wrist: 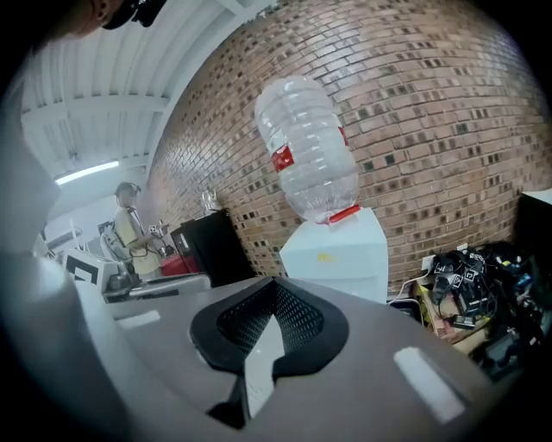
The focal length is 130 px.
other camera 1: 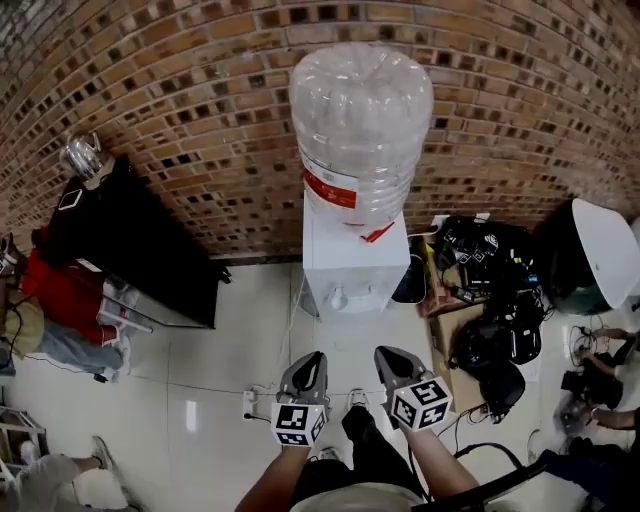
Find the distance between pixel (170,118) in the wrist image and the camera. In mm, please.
About 1111 mm.
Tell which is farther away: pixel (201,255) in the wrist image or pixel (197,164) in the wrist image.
Pixel (197,164) in the wrist image.
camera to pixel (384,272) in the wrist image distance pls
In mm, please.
About 248 mm.
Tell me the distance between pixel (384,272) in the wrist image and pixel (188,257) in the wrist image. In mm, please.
About 1105 mm.
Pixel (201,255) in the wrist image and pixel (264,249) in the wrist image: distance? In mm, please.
About 468 mm.
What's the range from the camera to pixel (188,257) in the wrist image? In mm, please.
About 847 mm.
